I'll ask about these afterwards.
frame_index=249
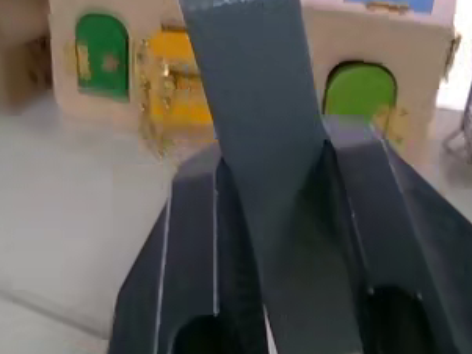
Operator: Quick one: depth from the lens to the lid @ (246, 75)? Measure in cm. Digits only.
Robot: 8.3
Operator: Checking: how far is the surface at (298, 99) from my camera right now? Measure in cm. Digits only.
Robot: 8.6
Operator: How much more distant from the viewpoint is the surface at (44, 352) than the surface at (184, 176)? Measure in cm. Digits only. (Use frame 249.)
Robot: 21.6
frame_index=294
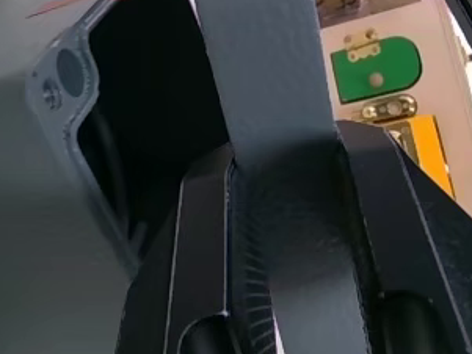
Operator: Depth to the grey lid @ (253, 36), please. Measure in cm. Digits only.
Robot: 7.9
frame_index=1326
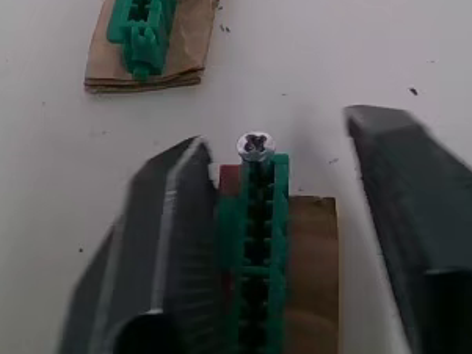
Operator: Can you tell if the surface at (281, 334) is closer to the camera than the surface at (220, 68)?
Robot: Yes.
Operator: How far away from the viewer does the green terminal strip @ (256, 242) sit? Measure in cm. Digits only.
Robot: 9.7
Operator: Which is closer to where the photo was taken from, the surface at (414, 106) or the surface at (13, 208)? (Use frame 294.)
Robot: surface at (13, 208)
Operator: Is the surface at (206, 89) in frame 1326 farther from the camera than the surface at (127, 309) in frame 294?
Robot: Yes.
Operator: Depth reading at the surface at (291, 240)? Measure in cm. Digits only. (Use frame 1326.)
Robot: 10.1
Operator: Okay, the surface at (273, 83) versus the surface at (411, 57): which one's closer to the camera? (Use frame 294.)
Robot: surface at (273, 83)
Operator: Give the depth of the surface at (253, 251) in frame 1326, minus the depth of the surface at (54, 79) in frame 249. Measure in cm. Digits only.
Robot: -37.9
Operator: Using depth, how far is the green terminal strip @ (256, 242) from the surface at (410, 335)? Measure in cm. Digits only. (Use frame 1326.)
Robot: 2.9
